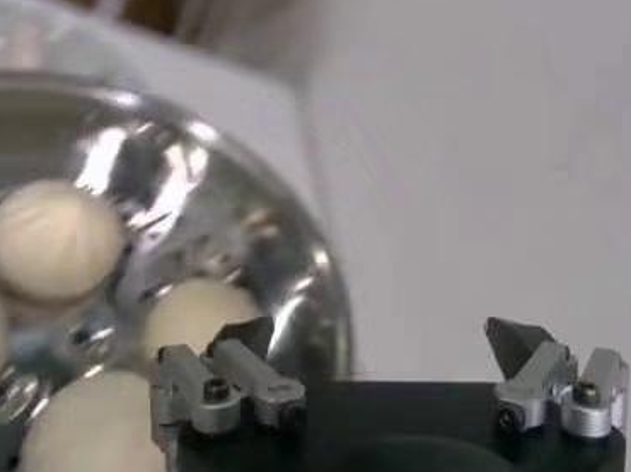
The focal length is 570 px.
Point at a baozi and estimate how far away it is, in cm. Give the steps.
Pixel: (53, 241)
Endpoints: (26, 297), (78, 188)
Size in the image = √((78 − 26)² + (297 − 188)²) = 121 px
True size ≈ 7.2 cm
Depth = focal length × true size ÷ size in the image = 570 × 7.2 ÷ 121 = 33.9 cm
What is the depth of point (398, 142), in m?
0.671
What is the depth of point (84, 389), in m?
0.293
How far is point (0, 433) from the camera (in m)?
0.291
